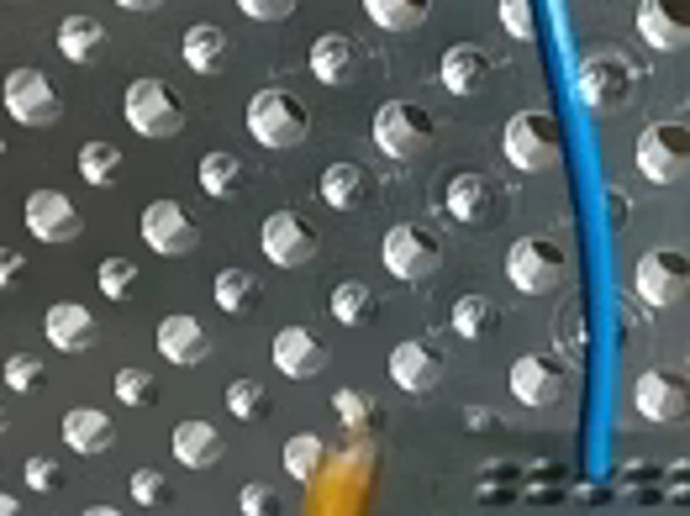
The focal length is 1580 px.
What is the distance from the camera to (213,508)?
28.3cm

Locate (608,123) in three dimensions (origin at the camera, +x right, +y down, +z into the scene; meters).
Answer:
(0.038, -0.019, 0.226)

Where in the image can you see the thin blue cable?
[550, 28]

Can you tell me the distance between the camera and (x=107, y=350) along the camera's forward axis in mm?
275

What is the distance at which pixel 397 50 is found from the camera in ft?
0.764

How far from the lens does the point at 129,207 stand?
0.859 ft

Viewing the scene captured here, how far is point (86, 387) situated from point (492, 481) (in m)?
0.168

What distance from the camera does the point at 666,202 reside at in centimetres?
22.7

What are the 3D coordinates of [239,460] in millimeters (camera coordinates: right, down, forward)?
(-18, 34, 276)

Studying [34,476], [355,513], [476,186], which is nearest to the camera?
[355,513]

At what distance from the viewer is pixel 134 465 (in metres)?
0.284

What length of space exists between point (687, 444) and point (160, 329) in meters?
0.159

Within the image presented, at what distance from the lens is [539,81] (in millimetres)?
227

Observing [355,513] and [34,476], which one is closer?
[355,513]

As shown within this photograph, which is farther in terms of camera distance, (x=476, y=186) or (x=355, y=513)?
(x=476, y=186)

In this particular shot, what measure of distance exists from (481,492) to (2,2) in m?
0.157

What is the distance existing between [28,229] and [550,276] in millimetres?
87

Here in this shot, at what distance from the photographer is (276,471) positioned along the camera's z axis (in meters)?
0.274
